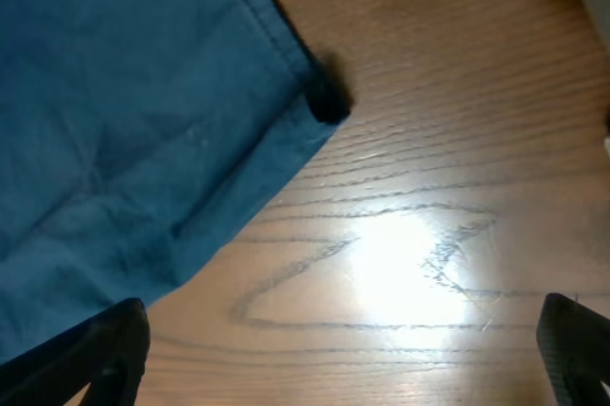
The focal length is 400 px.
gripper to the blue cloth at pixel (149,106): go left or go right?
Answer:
left
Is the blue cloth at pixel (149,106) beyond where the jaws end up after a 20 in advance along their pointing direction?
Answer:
no
